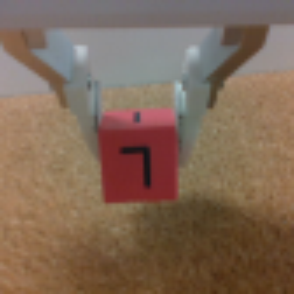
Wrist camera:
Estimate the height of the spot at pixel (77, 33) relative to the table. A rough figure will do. 5 cm.
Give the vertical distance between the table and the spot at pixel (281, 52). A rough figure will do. 2 cm.
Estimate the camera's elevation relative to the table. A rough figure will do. 14 cm.
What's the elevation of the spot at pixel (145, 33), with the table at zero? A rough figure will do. 5 cm.
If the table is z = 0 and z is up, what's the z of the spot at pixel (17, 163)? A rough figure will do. 0 cm.
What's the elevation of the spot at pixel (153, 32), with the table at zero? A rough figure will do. 5 cm.
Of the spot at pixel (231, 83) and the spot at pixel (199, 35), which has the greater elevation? The spot at pixel (199, 35).
